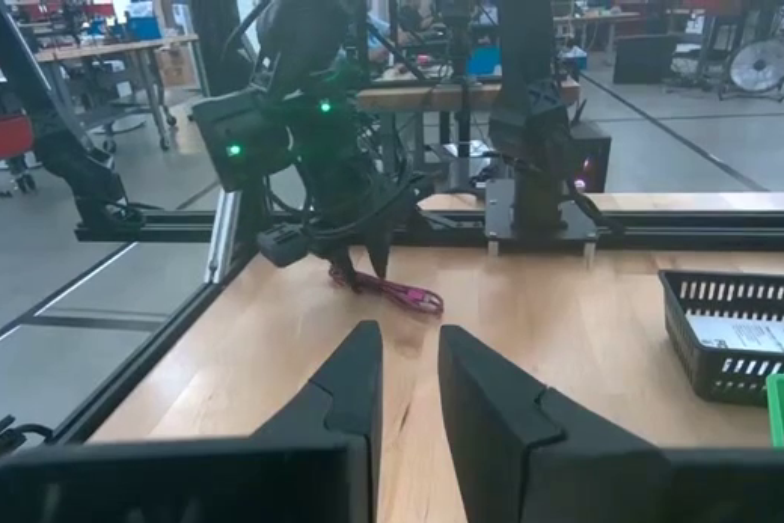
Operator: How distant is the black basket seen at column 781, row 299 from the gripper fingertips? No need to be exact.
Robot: 41 centimetres
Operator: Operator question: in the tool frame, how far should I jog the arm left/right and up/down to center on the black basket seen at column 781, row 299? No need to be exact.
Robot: right by 31 centimetres / down by 10 centimetres
